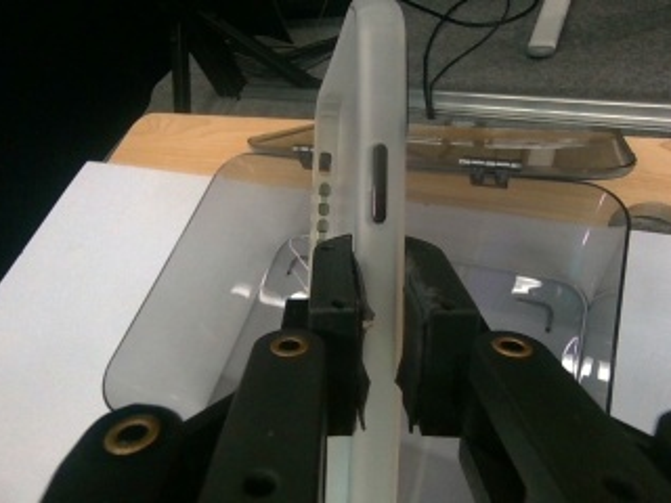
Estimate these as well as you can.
nearer to lens (the open box at pixel (556,315) / the spot at pixel (160,61)) - The open box at pixel (556,315).
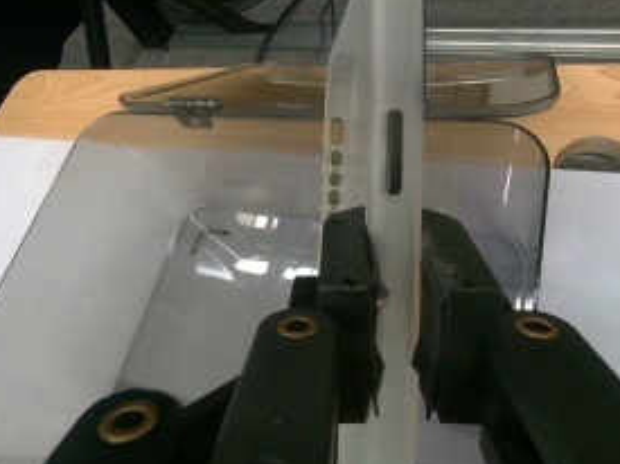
nearer to lens (the spot at pixel (165,352) / the spot at pixel (7,424)) - The spot at pixel (7,424).
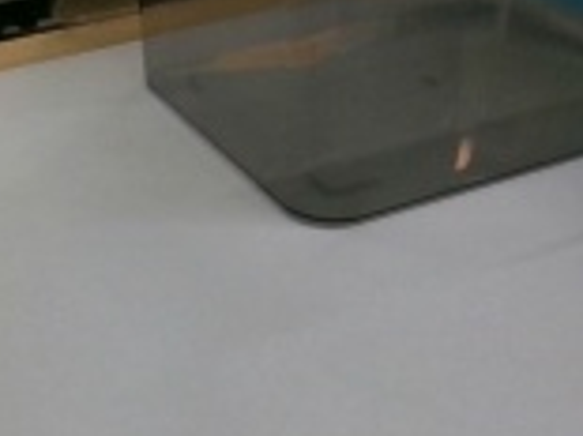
nearer to lens (the spot at pixel (314,426) / the spot at pixel (400,58)) - The spot at pixel (314,426).
